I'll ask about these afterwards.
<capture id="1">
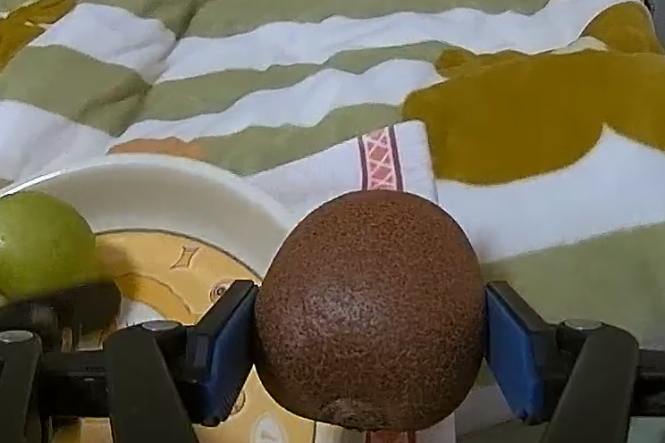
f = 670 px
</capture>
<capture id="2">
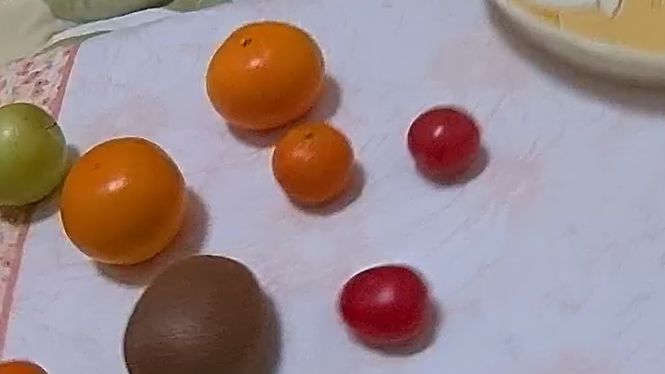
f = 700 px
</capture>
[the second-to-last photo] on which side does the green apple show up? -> Left
